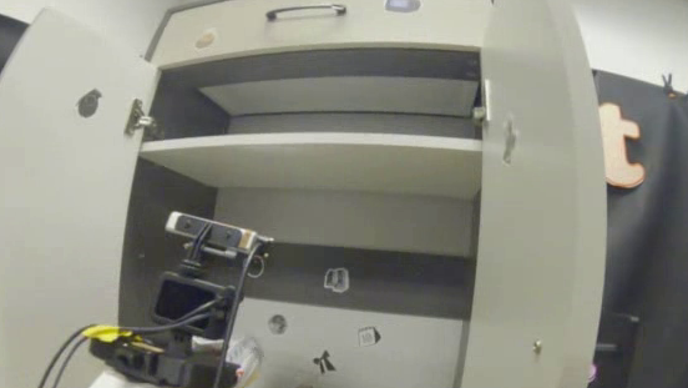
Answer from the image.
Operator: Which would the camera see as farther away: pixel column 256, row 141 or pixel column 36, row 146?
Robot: Pixel column 256, row 141.
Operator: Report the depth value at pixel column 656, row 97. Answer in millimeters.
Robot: 948 mm.
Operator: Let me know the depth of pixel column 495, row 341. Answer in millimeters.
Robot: 275 mm.
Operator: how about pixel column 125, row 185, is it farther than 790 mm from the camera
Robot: Nope.
